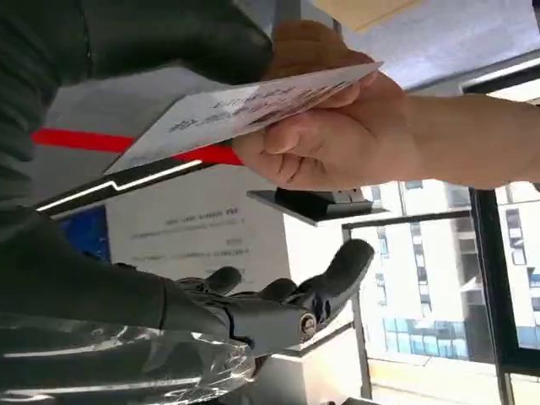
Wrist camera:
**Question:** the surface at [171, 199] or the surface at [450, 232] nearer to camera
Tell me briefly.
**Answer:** The surface at [450, 232], it seems.

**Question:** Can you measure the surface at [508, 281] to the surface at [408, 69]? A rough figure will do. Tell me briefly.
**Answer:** 1.7 m or so.

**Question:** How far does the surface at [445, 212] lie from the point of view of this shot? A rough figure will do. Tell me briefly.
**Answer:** 3.0 m or so.

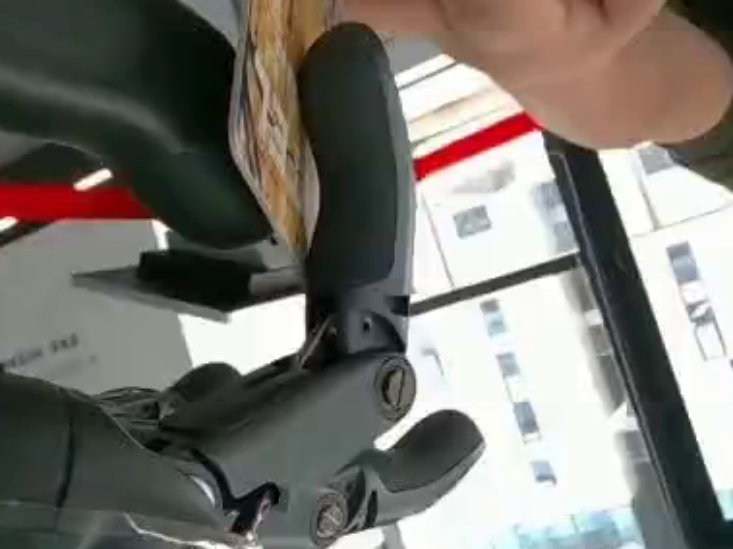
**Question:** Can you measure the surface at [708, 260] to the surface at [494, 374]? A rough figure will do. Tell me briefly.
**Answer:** 0.9 m or so.

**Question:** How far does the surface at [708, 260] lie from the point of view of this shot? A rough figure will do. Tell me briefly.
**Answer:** 3.0 m or so.

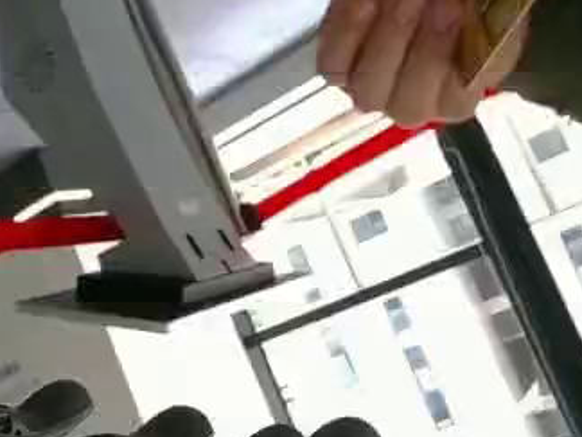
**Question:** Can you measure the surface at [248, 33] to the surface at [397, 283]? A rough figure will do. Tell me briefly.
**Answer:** 1.2 m or so.

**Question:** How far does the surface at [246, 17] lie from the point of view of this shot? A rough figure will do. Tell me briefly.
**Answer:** 2.9 m or so.

